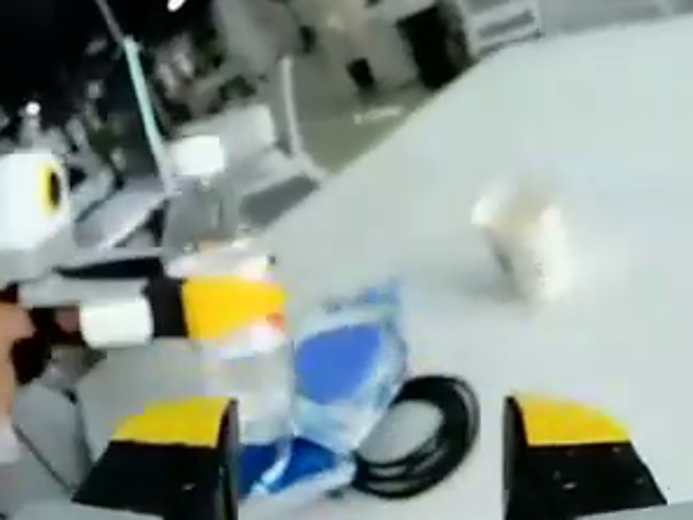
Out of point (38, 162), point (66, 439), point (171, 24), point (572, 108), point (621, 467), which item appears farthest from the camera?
point (171, 24)

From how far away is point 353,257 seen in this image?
2.019ft

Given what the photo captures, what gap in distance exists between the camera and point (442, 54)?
3.497 metres

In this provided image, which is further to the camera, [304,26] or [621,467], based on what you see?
[304,26]

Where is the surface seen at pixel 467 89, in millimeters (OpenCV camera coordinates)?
(251, -346, 958)

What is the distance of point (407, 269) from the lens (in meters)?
0.536

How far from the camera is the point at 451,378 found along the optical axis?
368mm

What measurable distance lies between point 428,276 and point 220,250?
0.305 meters

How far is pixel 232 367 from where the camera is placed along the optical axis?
228 mm

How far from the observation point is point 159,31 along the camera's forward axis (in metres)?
4.386

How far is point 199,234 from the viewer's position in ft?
0.794

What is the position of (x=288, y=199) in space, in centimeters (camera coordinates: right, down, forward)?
(-21.2, -21.9, 179.7)

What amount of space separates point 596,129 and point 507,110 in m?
0.217

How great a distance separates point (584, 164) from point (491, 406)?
33.3cm

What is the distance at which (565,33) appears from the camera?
0.979 metres

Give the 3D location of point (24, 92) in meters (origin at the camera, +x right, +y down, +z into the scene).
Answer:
(-2.886, -1.359, 3.552)

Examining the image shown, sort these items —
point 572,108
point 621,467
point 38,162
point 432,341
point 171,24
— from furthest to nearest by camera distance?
point 171,24
point 572,108
point 432,341
point 38,162
point 621,467

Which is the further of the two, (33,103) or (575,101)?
(33,103)

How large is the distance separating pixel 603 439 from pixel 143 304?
188 millimetres

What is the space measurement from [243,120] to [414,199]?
5.533 ft

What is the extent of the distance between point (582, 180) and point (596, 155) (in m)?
0.056

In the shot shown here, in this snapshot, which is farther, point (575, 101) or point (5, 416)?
point (575, 101)

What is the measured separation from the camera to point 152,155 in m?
0.767
